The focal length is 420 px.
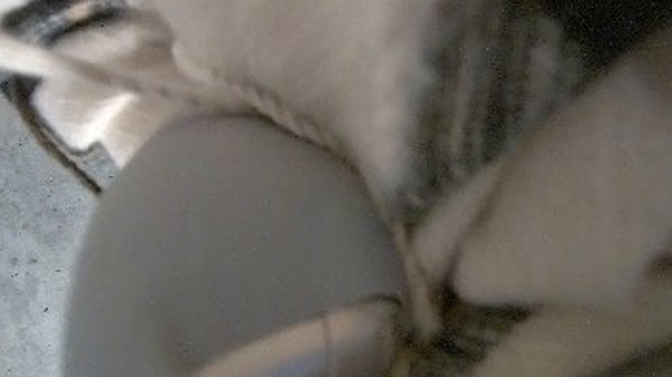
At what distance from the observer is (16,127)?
68.1 cm

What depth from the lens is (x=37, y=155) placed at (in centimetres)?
70.0

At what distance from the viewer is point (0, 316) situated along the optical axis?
2.335 ft

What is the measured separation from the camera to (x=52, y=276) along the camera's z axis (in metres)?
0.73

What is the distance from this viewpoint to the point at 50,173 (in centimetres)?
71.1
